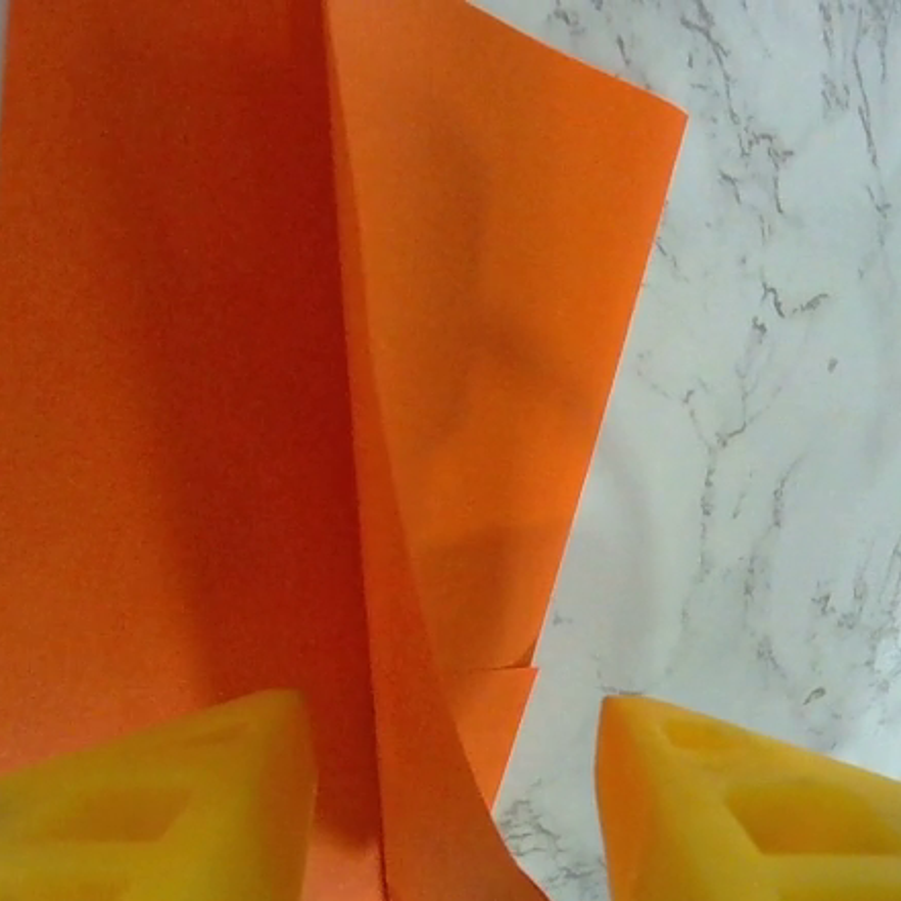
**Lining up with the paper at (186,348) — what's the left/right and up/down move for the gripper, in inches?**
Left 1.2 in, up 1.6 in.

**How far forward is the paper, measured from the fingertips along where the gripper points, in inches?**
0.7 in.

